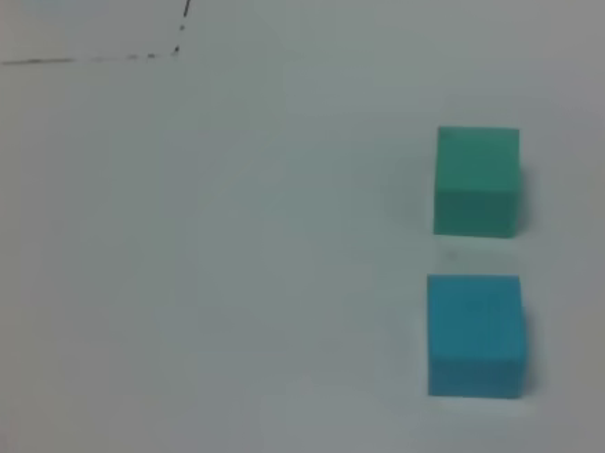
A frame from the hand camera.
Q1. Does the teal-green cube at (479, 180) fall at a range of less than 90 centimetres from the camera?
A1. Yes

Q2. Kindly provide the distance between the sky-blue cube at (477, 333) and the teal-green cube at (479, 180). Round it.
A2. Straight-line distance, the sky-blue cube at (477, 333) to the teal-green cube at (479, 180): 8 centimetres.

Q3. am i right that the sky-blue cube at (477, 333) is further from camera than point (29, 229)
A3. No

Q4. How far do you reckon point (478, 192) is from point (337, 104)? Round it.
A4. A string stretched from point (478, 192) to point (337, 104) would measure 12 centimetres.

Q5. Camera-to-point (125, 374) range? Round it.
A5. The distance from the camera to point (125, 374) is 40 centimetres.

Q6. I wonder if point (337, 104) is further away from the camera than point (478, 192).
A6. Yes

